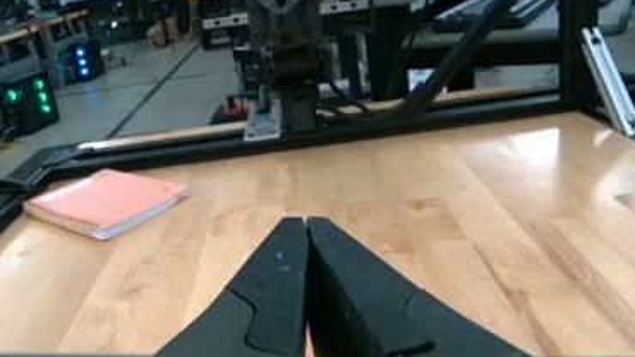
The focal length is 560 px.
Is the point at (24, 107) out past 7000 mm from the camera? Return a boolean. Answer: False
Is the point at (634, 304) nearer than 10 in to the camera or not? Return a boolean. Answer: False
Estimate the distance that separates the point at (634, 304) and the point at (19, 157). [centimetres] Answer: 401.6 cm
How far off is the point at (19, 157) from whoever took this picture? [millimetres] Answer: That's 3678 mm.
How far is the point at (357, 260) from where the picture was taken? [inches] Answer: The camera is 3.4 in from the point at (357, 260).
